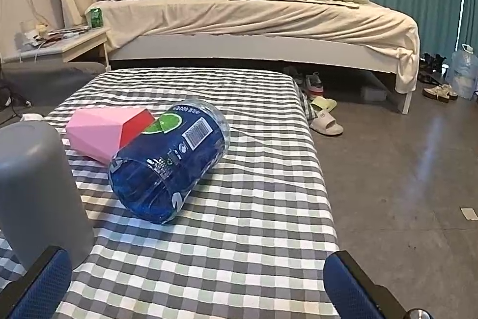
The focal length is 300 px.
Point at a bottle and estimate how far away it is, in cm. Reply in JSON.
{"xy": [156, 170], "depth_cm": 21.1}
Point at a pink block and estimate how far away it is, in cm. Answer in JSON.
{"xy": [96, 132], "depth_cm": 28.6}
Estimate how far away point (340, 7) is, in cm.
133.6
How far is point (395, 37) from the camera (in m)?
1.294
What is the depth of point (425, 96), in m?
1.803
